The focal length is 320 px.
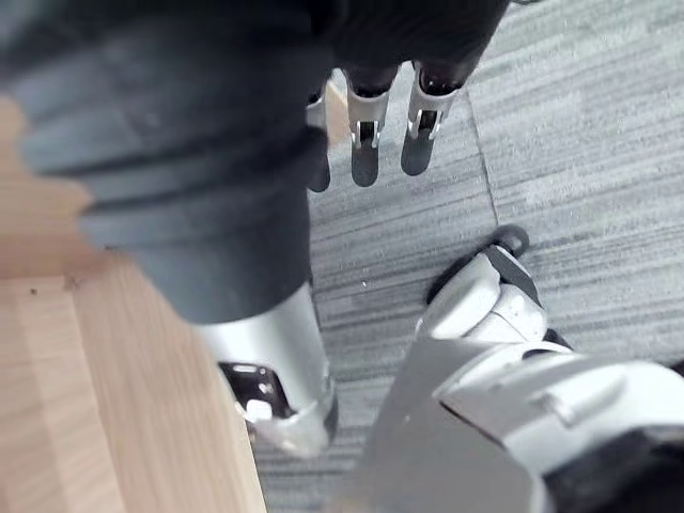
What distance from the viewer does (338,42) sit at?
0.062m

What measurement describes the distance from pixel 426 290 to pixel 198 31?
1.830 feet

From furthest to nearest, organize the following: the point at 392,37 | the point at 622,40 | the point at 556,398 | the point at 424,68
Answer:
the point at 622,40 > the point at 556,398 > the point at 424,68 > the point at 392,37

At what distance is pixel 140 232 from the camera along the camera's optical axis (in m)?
0.058

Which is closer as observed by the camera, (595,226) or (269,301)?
(269,301)

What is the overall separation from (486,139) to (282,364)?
0.540 m

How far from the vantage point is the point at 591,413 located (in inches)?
4.93

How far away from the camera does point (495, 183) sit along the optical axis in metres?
0.515

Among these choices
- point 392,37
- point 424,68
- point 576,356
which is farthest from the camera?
point 576,356

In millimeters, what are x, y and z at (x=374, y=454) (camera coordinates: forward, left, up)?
(172, -23, -99)

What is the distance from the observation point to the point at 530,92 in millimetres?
490

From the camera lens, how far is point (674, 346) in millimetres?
447

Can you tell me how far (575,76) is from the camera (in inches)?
18.42

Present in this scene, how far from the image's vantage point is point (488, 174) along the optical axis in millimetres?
518

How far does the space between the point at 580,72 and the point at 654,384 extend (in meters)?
0.525

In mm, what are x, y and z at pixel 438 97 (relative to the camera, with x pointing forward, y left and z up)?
(129, -43, 69)

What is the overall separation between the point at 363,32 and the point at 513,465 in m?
0.142

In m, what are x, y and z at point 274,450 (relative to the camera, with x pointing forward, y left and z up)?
(0.698, 0.125, -0.392)

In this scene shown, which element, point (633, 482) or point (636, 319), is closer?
point (633, 482)

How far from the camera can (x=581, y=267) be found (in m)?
0.482

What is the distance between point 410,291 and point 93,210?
550 millimetres

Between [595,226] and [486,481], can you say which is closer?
[486,481]

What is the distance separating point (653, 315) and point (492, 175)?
30.3 centimetres
